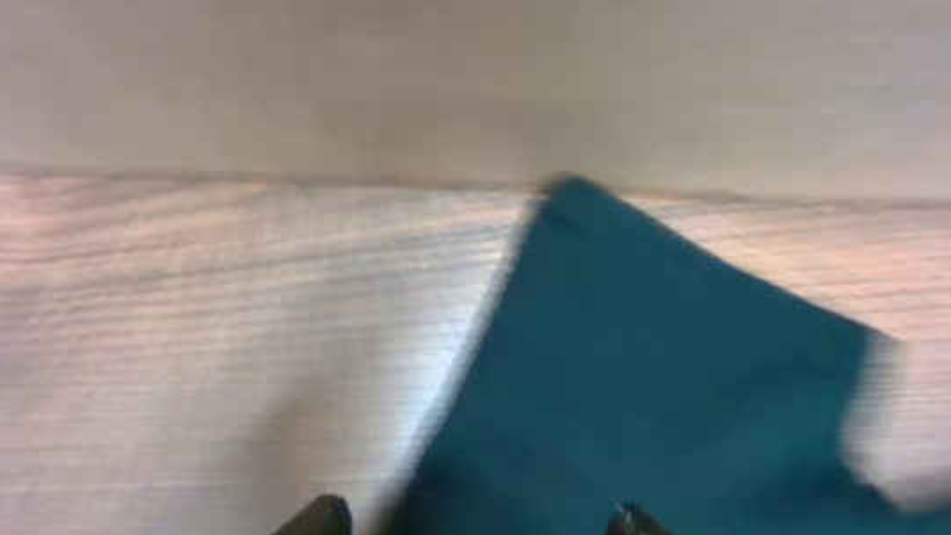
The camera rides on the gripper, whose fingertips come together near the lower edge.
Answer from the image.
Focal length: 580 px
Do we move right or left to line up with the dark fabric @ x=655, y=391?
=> Right.
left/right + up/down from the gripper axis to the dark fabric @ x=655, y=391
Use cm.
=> Right: 7.2 centimetres and down: 6.0 centimetres.
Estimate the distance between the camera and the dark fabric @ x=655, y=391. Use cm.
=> 24.0 centimetres.
